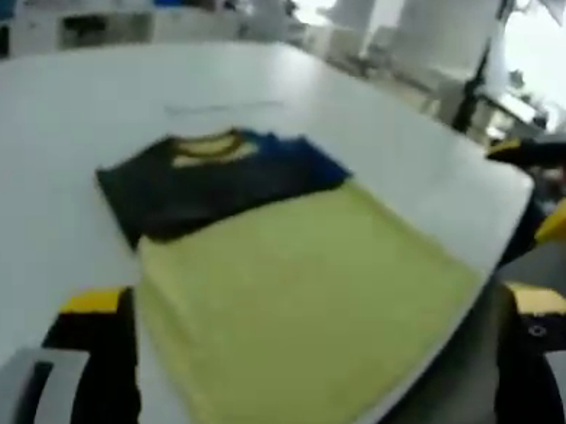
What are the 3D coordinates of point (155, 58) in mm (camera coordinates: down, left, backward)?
(-442, 399, -792)

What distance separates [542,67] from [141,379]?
15.532 ft

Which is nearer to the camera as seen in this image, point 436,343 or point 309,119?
point 436,343

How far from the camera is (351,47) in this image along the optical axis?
3.678 metres

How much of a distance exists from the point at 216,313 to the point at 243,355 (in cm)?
4.7

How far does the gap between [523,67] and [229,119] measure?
4.362m

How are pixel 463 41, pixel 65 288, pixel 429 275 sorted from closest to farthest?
pixel 65 288 → pixel 429 275 → pixel 463 41

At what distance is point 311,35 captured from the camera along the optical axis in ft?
8.565

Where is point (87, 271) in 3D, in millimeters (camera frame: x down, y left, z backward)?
(67, 196, -262)

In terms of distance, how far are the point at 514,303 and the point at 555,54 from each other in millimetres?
4624

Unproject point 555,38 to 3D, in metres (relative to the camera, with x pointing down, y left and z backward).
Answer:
(-2.096, -3.539, -2.328)

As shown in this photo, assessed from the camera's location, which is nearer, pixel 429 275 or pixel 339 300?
pixel 339 300

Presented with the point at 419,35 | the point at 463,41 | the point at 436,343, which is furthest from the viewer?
the point at 419,35

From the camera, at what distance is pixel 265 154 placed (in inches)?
19.26

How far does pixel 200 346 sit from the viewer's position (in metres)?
0.236

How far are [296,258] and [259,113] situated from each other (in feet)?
1.259

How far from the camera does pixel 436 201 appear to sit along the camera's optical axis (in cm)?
48.1

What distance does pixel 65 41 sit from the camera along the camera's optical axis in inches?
121.51

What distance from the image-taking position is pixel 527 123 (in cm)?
66.0

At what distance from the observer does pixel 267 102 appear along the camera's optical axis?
67.6cm

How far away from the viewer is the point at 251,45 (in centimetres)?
112.8

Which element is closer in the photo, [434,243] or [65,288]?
[65,288]

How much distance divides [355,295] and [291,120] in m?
0.421
